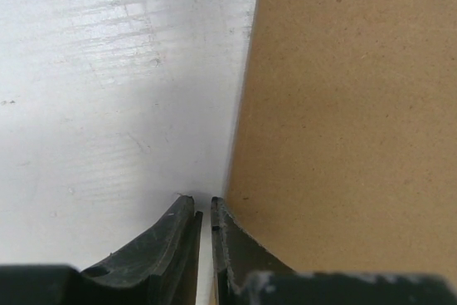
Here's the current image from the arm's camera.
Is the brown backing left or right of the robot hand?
right
